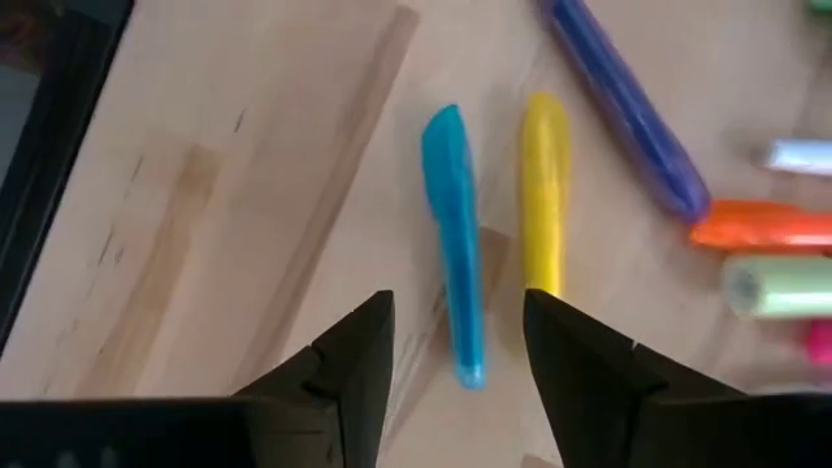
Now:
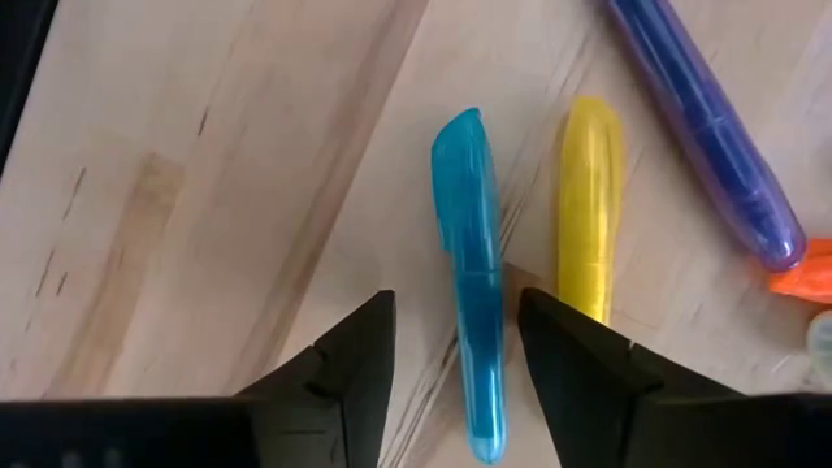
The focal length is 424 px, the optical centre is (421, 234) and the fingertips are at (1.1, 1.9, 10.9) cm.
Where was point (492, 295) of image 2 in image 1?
[472, 257]
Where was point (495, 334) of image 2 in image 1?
[476, 286]
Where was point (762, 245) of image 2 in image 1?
[681, 206]
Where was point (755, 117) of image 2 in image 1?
[672, 110]
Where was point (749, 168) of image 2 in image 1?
[667, 148]
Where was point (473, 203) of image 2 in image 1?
[456, 184]
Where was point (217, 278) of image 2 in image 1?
[248, 248]
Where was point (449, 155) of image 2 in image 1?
[435, 144]
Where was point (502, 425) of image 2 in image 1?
[483, 357]
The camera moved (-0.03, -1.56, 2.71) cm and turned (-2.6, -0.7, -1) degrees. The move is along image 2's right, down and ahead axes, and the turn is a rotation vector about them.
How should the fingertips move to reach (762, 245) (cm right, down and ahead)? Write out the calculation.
Same point in image 1: (681, 206)
Lens distortion: small
Without the rotation = (681, 206) rotated by (2.6, 0.7, 1) degrees = (690, 191)
Parallax in x = 690 − 762 = -72 px
Pixels from centre = 690 − 421 = 269 px
Depth = (focal length × move right − pixels from centre × move ahead) ÷ parallax = (424 × (-0.03) − 269 × 2.71) ÷ (-72) = (-12.72 − 728.99) ÷ (-72) = -741.71 ÷ (-72) = 10.3 cm
Right of the camera = (x − centre x) × depth ÷ focal length = (762 − 421) × 10.3 ÷ 424 = 8.3 cm
Down from the camera = (y − centre y) × depth ÷ focal length = (245 − 234) × 10.3 ÷ 424 = 0.3 cm
Offset = (right, down, depth) − fingertips = (8.3, 0.3, 10.3) − (1.1, 1.9, 10.9) = (7.2, -1.6, -0.6) cm
Would closing now pinch that exact spot? no
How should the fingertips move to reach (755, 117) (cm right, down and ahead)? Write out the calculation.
Same point in image 1: (672, 110)
Lens distortion: small
Without the rotation = (672, 110) rotated by (2.6, 0.7, 1) degrees = (685, 92)
Parallax in x = 685 − 755 = -70 px
Pixels from centre = 685 − 421 = 264 px
Depth = (focal length × move right − pixels from centre × move ahead) ÷ parallax = (424 × (-0.03) − 264 × 2.71) ÷ (-70) = (-12.72 − 715.44) ÷ (-70) = -728.16 ÷ (-70) = 10.4 cm
Right of the camera = (x − centre x) × depth ÷ focal length = (755 − 421) × 10.4 ÷ 424 = 8.2 cm
Down from the camera = (y − centre y) × depth ÷ focal length = (117 − 234) × 10.4 ÷ 424 = -2.9 cm
Offset = (right, down, depth) − fingertips = (8.2, -2.9, 10.4) − (1.1, 1.9, 10.9) = (7.1, -4.8, -0.5) cm
Would closing now pinch that exact spot? no
